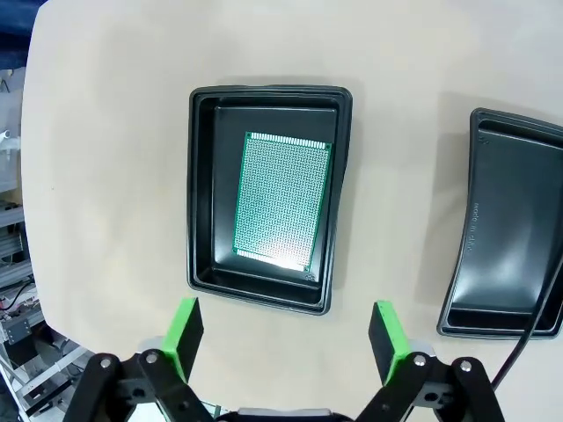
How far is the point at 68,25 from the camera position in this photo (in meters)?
0.319

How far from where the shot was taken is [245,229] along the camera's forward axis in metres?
0.301

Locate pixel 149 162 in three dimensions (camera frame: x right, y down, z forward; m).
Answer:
(-0.142, -0.062, 0.318)

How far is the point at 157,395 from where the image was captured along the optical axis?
7.7cm

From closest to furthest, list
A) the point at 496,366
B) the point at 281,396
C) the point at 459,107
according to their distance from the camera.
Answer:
the point at 459,107 < the point at 496,366 < the point at 281,396

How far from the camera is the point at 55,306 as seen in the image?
17.25 inches

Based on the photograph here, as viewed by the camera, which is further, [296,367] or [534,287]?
[296,367]

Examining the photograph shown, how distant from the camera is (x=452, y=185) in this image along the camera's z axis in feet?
0.789

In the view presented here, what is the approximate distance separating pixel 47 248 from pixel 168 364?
1.531 ft

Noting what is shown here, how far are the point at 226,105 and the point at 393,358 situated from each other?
0.255m

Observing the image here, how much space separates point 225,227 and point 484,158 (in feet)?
0.817

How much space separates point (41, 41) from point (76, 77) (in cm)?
14.8

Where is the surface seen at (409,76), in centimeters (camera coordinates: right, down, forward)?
(10.9, -12.1, 23.2)

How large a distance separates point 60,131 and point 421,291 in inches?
19.21

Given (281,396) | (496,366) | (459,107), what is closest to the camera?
(459,107)

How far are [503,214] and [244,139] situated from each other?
0.248 m

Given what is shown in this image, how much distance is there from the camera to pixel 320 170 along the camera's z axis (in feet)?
0.882

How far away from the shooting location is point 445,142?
0.235 metres

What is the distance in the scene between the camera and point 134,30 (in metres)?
0.292

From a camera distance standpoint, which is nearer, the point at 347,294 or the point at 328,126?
the point at 328,126

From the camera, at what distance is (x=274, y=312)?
31.1cm

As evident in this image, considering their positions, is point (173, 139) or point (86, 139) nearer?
point (173, 139)

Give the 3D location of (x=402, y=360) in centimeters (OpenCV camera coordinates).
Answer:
(4.1, 4.8, 9.3)
